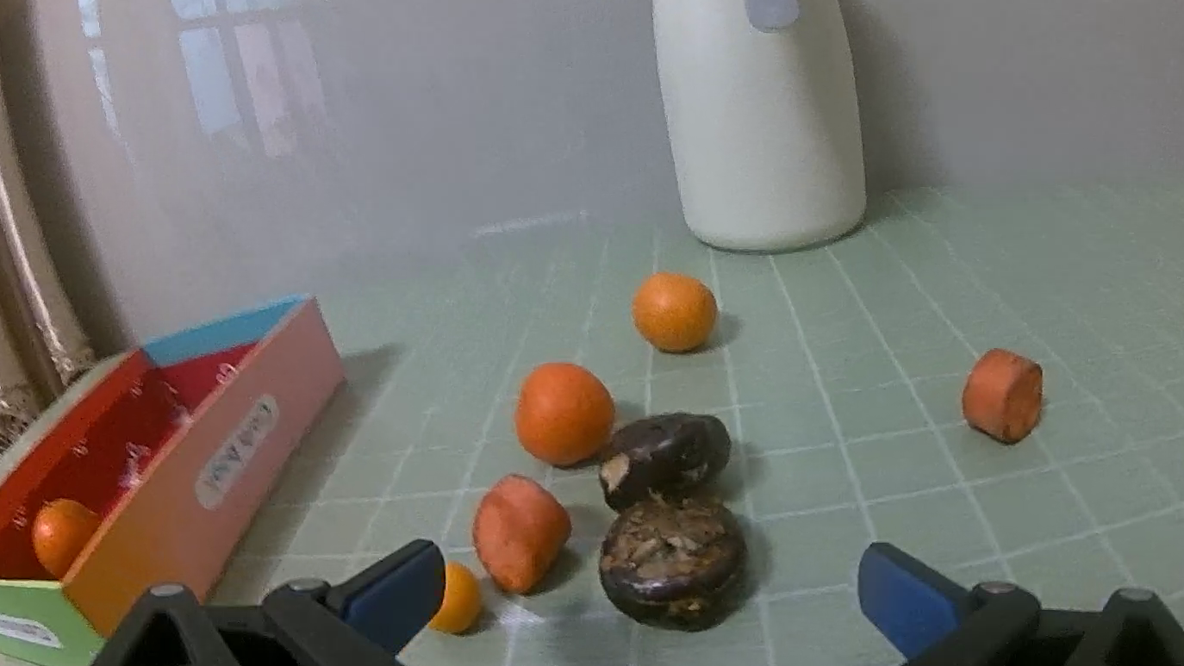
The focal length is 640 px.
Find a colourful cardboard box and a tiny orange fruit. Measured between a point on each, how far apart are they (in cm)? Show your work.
Colourful cardboard box: pixel (177, 442), depth ≈ 20.4 cm
Tiny orange fruit: pixel (670, 310), depth ≈ 28.6 cm
Offset across the image ≈ 20.6 cm
Depth offset = 28.6 − 20.4 = 8.2 cm
Total distance = √(offset across the image² + depth offset²) = √(20.6² + 8.2²) = 22.2 cm
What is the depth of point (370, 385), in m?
0.342
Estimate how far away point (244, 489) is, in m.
0.245
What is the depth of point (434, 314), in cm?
41.6
